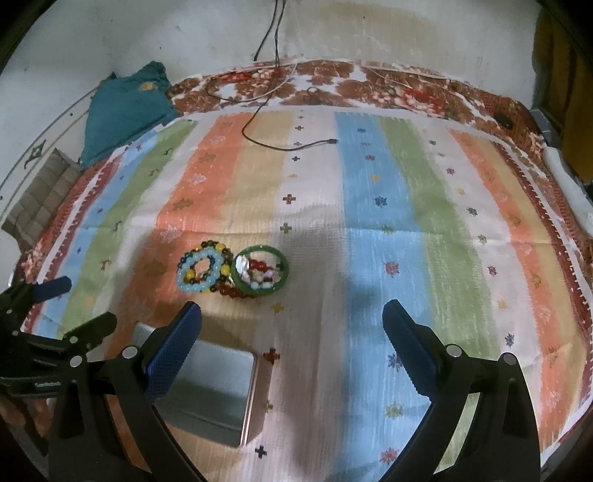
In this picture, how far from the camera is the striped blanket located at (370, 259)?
279 mm, roughly.
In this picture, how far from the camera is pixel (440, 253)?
278 mm.
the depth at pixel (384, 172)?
Roughly 375 mm from the viewpoint.
